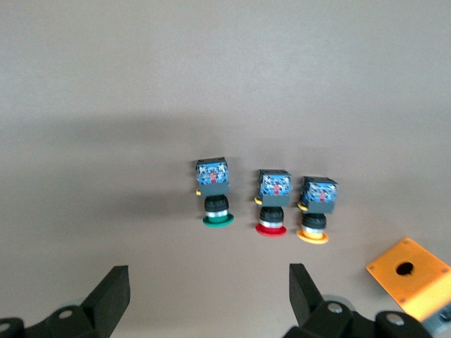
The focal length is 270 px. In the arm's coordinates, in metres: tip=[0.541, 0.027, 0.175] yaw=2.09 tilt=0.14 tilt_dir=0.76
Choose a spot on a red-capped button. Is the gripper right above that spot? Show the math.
Red-capped button: at (273, 204)
Spot straight below the gripper: (211, 191)
Error right in the image ≈ 0.070 m
Error up in the image ≈ -0.018 m
Image right, in the arm's axes = (cos(yaw), sin(yaw)) = (cos(2.09), sin(2.09)) = (-0.496, 0.868)
Image up, in the arm's axes = (-sin(yaw), cos(yaw)) = (-0.868, -0.496)
Move = error right * image right + error up * image up = 0.070 * (-0.496, 0.868) + (-0.018) * (-0.868, -0.496) = (-0.019, 0.070) m
New position = tip + move = (0.541, 0.027) + (-0.019, 0.070) = (0.522, 0.097) m
Distance to move = sqrt((-0.019)^2 + 0.070^2) = 0.073 m
Lined up (within 0.02 m)? 0.073 >= 0.02, so no
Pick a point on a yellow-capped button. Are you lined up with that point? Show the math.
Yellow-capped button: at (316, 208)
Spot straight below the gripper: (211, 191)
Error right in the image ≈ 0.120 m
Error up in the image ≈ -0.025 m
Image right, in the arm's axes = (cos(yaw), sin(yaw)) = (cos(2.09), sin(2.09)) = (-0.496, 0.868)
Image up, in the arm's axes = (-sin(yaw), cos(yaw)) = (-0.868, -0.496)
Move = error right * image right + error up * image up = 0.120 * (-0.496, 0.868) + (-0.025) * (-0.868, -0.496) = (-0.038, 0.117) m
New position = tip + move = (0.541, 0.027) + (-0.038, 0.117) = (0.503, 0.144) m
Distance to move = sqrt((-0.038)^2 + 0.117^2) = 0.123 m
Lined up (within 0.02 m)? 0.123 >= 0.02, so no
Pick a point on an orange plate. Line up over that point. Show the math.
Orange plate: at (409, 277)
Spot straight below the gripper: (211, 191)
Error right in the image ≈ 0.235 m
Error up in the image ≈ -0.110 m
Image right, in the arm's axes = (cos(yaw), sin(yaw)) = (cos(2.09), sin(2.09)) = (-0.496, 0.868)
Image up, in the arm's axes = (-sin(yaw), cos(yaw)) = (-0.868, -0.496)
Move = error right * image right + error up * image up = 0.235 * (-0.496, 0.868) + (-0.110) * (-0.868, -0.496) = (-0.021, 0.259) m
New position = tip + move = (0.541, 0.027) + (-0.021, 0.259) = (0.520, 0.286) m
Distance to move = sqrt((-0.021)^2 + 0.259^2) = 0.260 m
Lined up before the move (within 0.02 m)? 0.260 >= 0.02, so no
